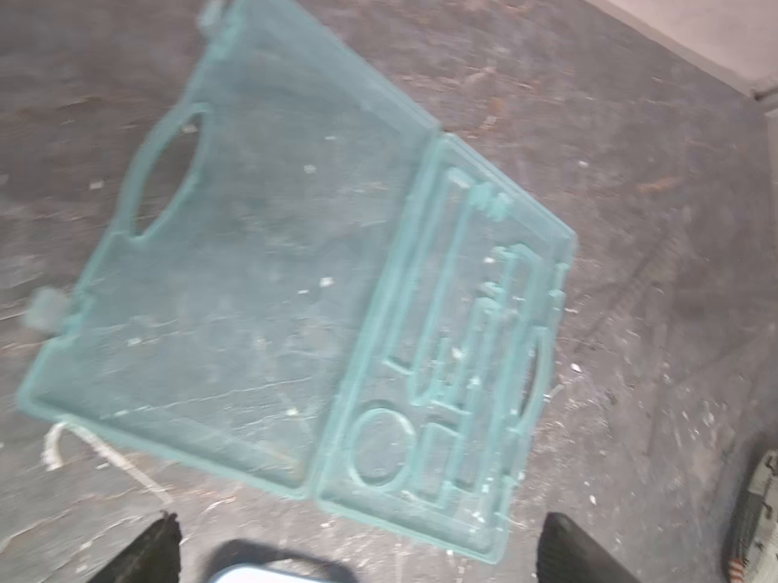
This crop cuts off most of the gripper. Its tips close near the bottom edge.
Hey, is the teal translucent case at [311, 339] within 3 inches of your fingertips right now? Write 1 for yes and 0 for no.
0
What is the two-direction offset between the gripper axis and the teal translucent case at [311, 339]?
1.2 inches left / 1.5 inches down
